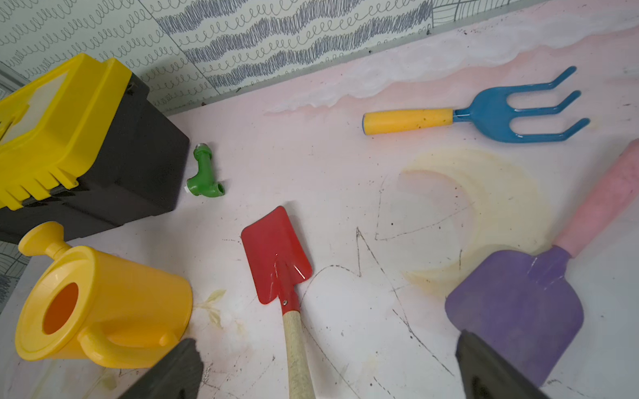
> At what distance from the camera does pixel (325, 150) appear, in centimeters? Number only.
36.8
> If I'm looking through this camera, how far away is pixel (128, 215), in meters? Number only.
0.439
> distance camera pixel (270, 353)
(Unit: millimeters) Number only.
280
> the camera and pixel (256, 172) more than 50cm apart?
No
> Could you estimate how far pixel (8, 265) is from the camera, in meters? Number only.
0.560
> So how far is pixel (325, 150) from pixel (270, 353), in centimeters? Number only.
23.2
